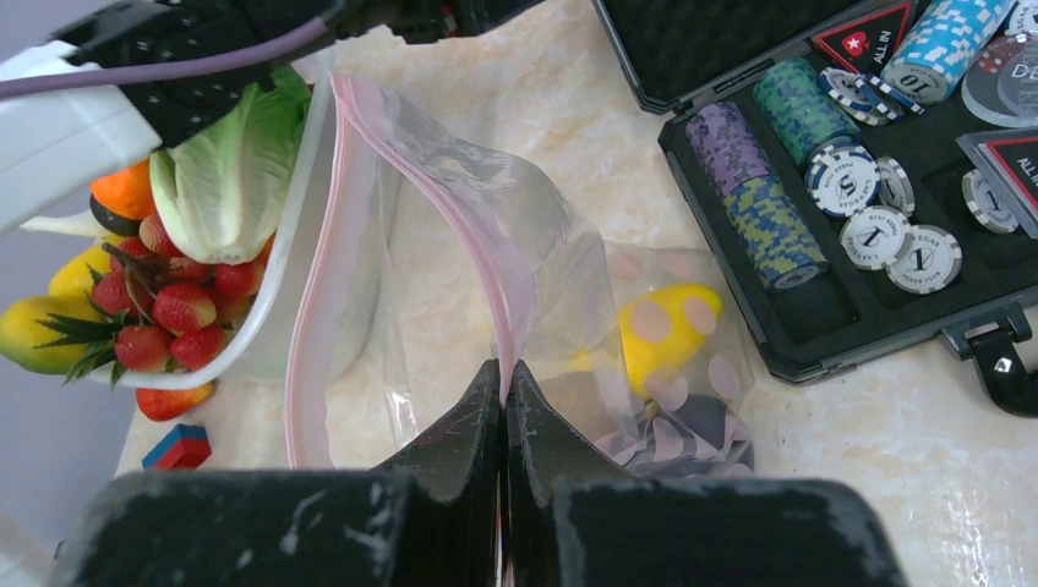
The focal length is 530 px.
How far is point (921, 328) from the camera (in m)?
0.29
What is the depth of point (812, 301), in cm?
32.3
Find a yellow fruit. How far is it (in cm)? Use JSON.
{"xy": [23, 333], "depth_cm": 41.7}
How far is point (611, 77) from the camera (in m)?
0.50
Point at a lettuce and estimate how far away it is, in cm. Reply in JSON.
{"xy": [222, 176], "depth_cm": 38.6}
